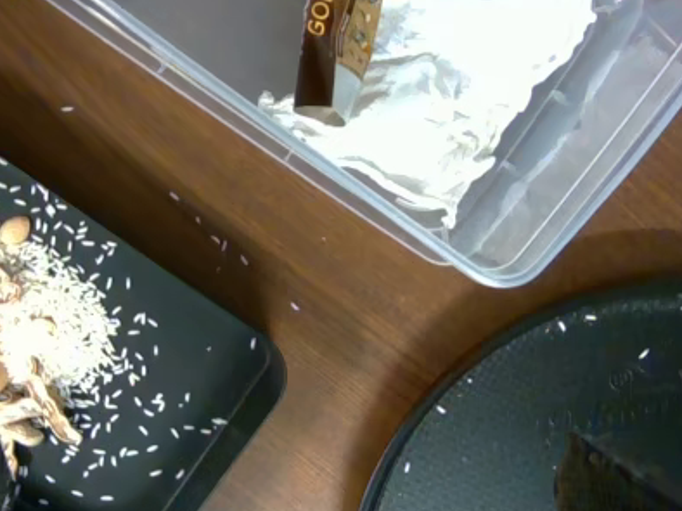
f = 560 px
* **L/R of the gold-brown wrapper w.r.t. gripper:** right
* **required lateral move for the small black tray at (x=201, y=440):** left
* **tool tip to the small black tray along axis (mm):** 184
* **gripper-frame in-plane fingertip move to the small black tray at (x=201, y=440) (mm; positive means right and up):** (-52, -169)
